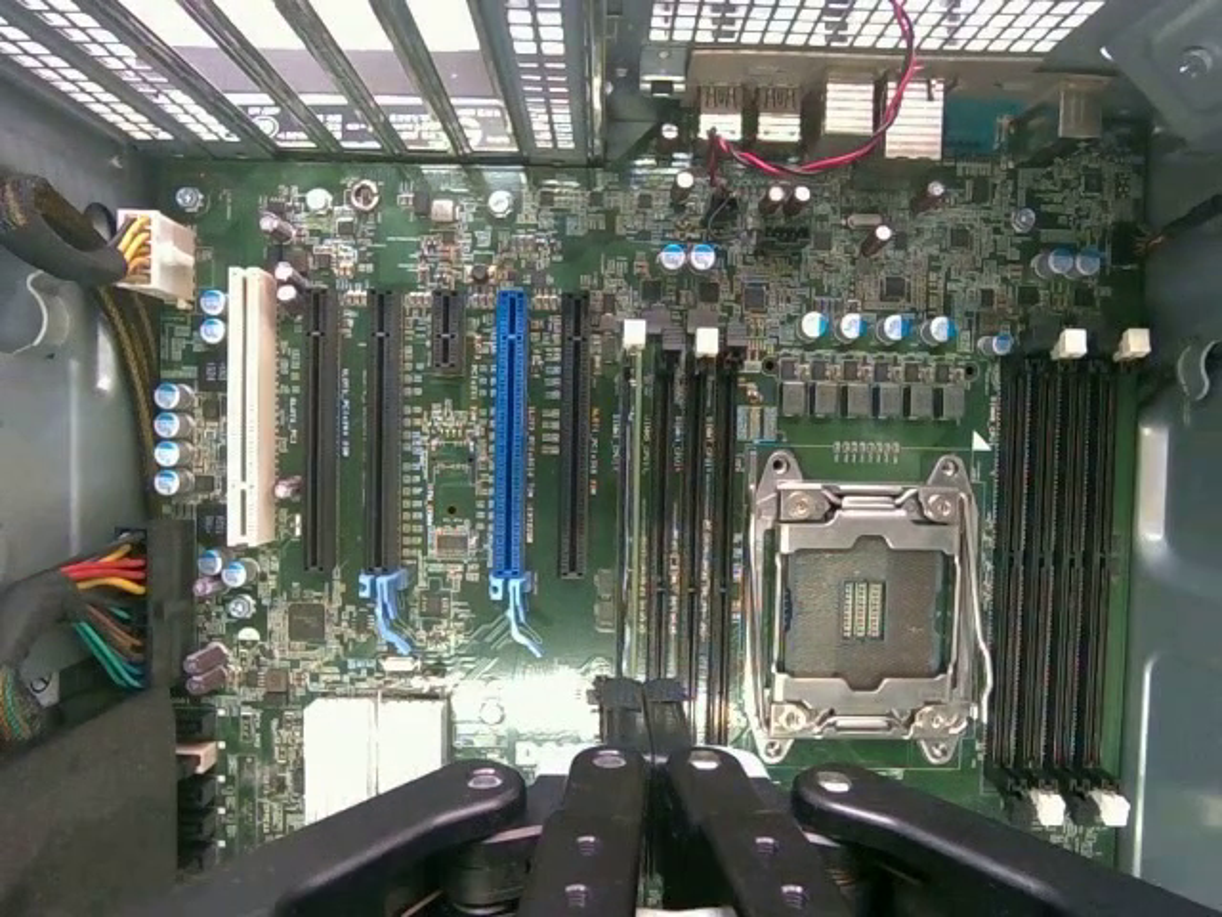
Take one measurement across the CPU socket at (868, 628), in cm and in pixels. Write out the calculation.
Real span ≈ 8.2 cm
Opposite edges: (867, 735), (870, 483)
Span in the image = √((870 − 867)² + (735 − 483)²) = 252 px
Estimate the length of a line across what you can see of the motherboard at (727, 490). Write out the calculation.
Real span ≈ 31.6 cm
Opposite edges: (159, 489), (1131, 491)
Span in the image = √((1131 − 159)² + (491 − 489)²) = 972 px
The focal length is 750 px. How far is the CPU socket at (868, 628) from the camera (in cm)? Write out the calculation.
Distance from the camera = focal length × real span / span in the image = 750 × 8.2 / 252 = 24.4 cm
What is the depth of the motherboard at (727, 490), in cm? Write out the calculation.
Distance from the camera = focal length × real span / span in the image = 750 × 31.6 / 972 = 24.4 cm
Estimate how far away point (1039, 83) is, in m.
0.219
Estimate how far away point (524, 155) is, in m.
0.235
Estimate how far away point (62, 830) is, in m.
0.178
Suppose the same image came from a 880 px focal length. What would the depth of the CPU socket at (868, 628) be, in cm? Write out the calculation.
Distance from the camera = focal length × real span / span in the image = 880 × 8.2 / 252 = 28.6 cm
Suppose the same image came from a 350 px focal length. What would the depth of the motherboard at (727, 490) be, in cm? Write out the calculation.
Distance from the camera = focal length × real span / span in the image = 350 × 31.6 / 972 = 11.4 cm
